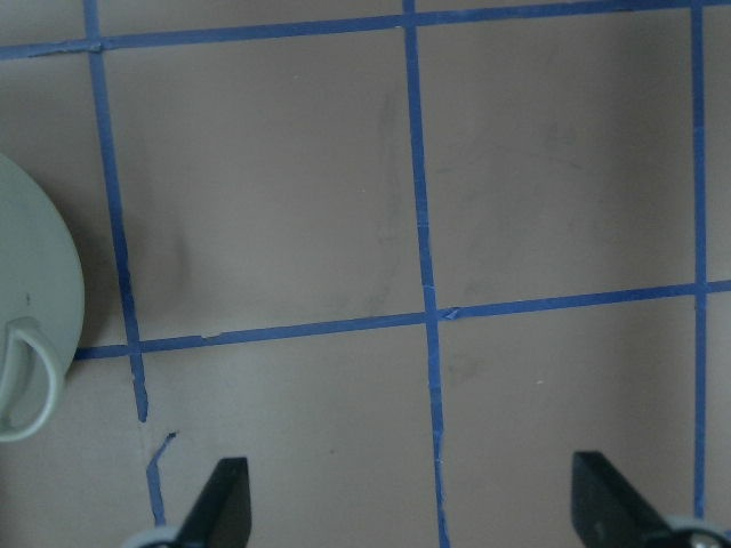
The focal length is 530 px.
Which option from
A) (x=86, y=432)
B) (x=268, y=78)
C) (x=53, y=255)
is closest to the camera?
(x=53, y=255)

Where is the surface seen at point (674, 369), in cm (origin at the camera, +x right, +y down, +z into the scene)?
(27.0, 8.2, 46.5)

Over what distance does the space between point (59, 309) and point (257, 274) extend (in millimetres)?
141

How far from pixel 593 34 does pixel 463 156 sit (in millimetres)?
140

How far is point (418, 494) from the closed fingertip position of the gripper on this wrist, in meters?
0.335

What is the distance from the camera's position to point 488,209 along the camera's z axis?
1.423ft

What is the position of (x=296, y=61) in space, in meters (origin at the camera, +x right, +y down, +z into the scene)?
(-0.054, -0.166, 0.408)

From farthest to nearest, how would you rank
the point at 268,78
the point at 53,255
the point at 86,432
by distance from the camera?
the point at 86,432 → the point at 268,78 → the point at 53,255

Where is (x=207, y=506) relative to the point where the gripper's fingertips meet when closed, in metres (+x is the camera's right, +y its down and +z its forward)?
(-0.048, -0.006, -0.042)

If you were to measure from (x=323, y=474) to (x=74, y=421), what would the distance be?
0.211 metres

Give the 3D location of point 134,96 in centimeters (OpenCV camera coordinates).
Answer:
(-17.8, -13.7, 40.4)

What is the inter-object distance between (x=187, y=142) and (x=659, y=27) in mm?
385

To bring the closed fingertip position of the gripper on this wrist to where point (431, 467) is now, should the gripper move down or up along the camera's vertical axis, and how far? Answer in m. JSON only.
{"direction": "down", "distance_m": 0.109}

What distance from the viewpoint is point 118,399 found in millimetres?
435

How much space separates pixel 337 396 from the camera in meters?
0.448

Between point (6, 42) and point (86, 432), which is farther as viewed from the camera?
point (86, 432)

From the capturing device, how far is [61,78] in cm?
39.8

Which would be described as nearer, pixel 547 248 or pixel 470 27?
pixel 470 27

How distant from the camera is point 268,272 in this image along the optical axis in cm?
42.9

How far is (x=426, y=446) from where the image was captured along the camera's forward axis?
1.508 feet

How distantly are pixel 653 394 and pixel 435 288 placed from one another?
21.9cm

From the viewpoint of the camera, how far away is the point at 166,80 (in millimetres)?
404

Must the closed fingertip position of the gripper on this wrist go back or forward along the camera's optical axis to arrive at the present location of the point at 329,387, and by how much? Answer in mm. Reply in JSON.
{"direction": "forward", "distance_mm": 286}

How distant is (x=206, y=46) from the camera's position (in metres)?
0.402

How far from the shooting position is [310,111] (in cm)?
41.4

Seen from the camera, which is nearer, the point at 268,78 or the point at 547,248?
the point at 268,78

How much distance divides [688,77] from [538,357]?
260 millimetres
